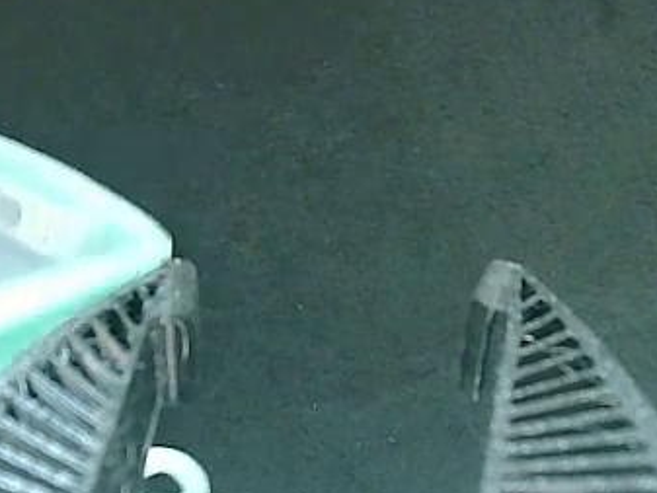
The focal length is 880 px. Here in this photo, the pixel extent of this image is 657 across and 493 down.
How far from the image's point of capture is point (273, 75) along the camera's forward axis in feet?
1.025

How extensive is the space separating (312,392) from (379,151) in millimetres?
83

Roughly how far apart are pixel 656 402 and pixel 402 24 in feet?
0.480

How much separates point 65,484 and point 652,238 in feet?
0.750

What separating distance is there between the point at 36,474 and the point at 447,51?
243mm

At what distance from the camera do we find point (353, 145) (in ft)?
0.989

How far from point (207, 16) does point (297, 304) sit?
4.55 inches

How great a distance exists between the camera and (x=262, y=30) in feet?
1.042

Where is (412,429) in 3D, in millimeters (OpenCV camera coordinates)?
(25, 55, 276)

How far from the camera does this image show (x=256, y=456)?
28.0 centimetres

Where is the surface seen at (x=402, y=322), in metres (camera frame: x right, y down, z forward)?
(0.023, 0.024, 0.284)

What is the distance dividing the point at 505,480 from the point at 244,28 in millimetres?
253

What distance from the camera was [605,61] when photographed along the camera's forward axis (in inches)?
11.66

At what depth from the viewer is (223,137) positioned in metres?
0.309

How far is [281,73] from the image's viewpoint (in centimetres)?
31.2

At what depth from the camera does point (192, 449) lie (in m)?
0.283

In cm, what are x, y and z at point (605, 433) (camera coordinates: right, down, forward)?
(2.9, 2.0, 9.9)

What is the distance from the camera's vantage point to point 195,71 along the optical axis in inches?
12.48
